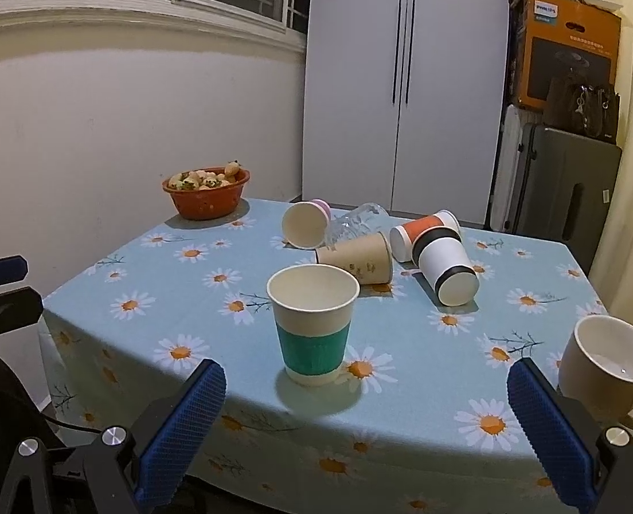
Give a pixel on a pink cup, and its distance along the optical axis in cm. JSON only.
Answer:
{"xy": [306, 223], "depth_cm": 55.1}

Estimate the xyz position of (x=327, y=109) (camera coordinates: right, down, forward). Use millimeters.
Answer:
(42, -776, 1739)

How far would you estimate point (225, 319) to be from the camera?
39.8cm

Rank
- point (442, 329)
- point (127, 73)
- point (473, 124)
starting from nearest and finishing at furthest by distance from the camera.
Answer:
point (442, 329) → point (127, 73) → point (473, 124)

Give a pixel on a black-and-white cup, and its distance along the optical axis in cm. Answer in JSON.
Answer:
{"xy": [445, 267], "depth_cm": 40.3}

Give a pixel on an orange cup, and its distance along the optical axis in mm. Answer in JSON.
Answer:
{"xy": [418, 226], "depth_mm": 501}

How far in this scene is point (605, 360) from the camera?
0.263 m

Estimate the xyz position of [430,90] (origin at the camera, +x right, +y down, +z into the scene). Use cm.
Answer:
(53.2, -82.3, 151.9)

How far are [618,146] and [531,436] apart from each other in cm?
142.5

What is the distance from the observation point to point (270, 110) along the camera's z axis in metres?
1.533

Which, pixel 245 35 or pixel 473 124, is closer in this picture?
pixel 245 35

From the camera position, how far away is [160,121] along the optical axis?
3.040ft

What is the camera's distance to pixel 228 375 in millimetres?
316

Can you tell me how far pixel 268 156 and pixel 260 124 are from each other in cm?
17.8

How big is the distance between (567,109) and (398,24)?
3.026 feet

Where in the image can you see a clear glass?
(356, 222)

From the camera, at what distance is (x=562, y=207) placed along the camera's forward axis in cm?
105.6

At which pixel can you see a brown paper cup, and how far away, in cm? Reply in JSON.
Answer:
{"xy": [359, 257], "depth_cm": 42.7}

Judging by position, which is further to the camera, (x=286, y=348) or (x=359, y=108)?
(x=359, y=108)

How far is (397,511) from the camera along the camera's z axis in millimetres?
297

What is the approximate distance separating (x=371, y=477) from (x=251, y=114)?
55.90 inches

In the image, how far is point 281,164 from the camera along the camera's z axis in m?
1.754

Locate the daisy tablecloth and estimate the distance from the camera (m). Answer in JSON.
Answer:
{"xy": [425, 390], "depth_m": 0.293}
